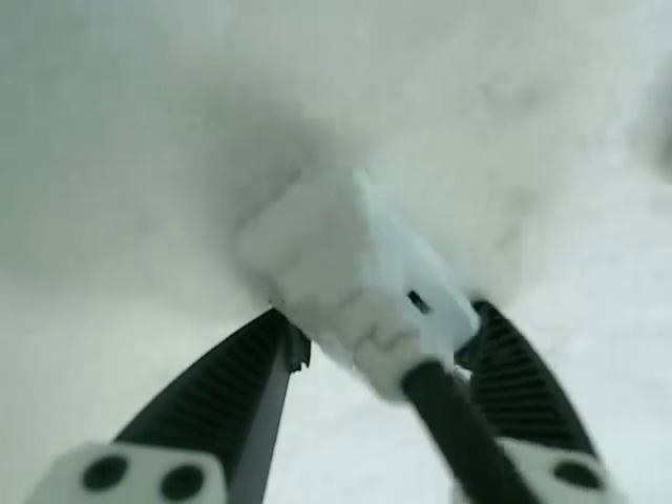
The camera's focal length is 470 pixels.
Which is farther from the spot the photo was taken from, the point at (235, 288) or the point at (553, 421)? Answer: The point at (235, 288)
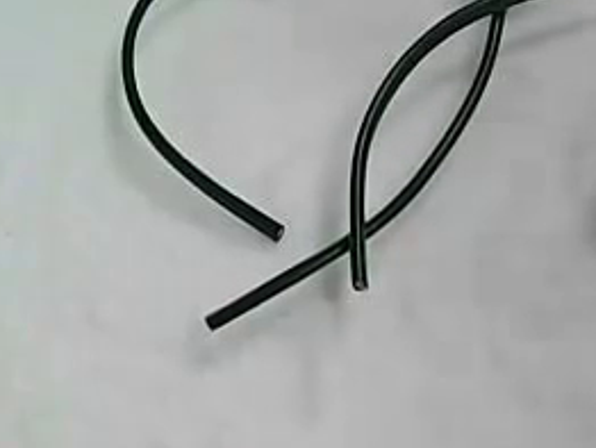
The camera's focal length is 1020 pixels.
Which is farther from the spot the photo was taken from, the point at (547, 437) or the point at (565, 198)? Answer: The point at (565, 198)
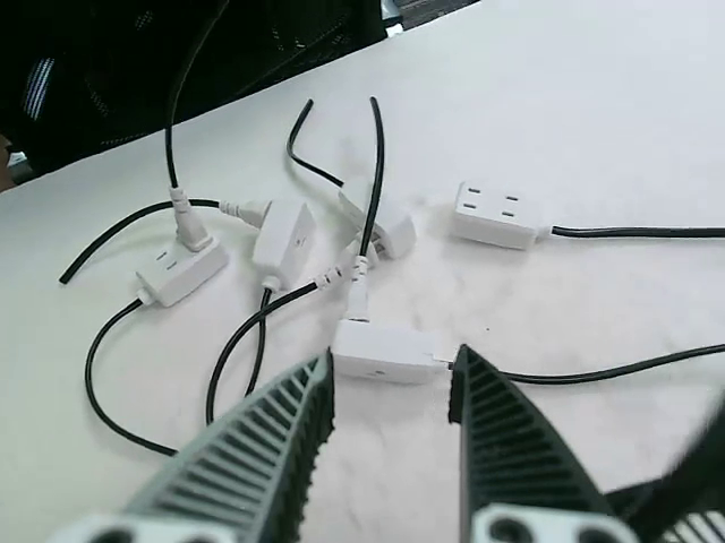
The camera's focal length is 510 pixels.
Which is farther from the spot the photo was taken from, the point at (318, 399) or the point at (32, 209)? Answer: The point at (32, 209)
